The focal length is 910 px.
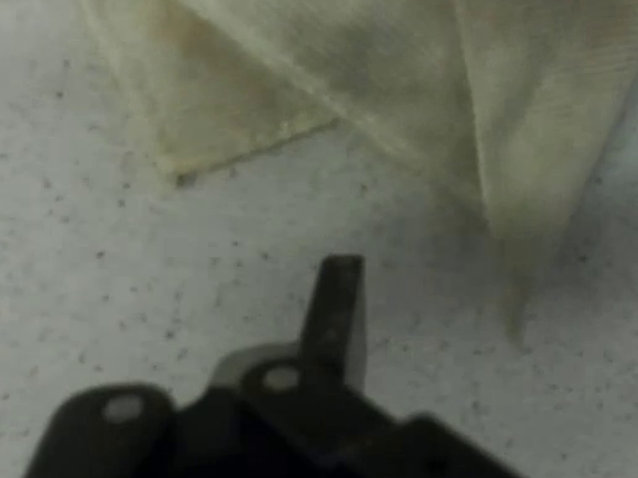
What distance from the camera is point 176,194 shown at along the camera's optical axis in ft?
0.69

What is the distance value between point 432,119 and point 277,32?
4.2 centimetres

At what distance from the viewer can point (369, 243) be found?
225 mm

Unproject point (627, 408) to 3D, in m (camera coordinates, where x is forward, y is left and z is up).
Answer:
(0.272, -0.094, -0.052)

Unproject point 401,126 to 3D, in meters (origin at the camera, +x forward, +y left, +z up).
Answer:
(0.207, -0.019, 0.026)

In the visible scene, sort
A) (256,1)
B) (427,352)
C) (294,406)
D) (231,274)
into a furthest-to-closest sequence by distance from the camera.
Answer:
1. (427,352)
2. (231,274)
3. (256,1)
4. (294,406)

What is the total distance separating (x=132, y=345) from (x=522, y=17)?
12.1 cm

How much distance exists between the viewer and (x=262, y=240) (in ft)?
0.72

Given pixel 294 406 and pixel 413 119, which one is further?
pixel 413 119

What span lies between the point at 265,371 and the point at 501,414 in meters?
0.16

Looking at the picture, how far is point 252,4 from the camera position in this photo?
0.617ft

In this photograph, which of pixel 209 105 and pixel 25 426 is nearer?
pixel 209 105

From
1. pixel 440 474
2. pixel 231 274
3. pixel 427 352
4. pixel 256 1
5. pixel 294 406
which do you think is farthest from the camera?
pixel 427 352

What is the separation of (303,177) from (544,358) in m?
0.09

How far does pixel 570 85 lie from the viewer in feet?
0.66

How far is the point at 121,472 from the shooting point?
103 millimetres

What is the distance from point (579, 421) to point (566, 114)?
4.33 inches

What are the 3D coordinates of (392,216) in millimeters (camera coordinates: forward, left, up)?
(222, -18, 6)

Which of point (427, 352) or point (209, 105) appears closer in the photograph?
point (209, 105)

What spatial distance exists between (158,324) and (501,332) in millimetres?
91

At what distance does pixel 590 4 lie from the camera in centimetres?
19.7

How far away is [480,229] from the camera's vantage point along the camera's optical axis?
227 mm

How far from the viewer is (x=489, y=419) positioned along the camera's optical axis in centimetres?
26.4
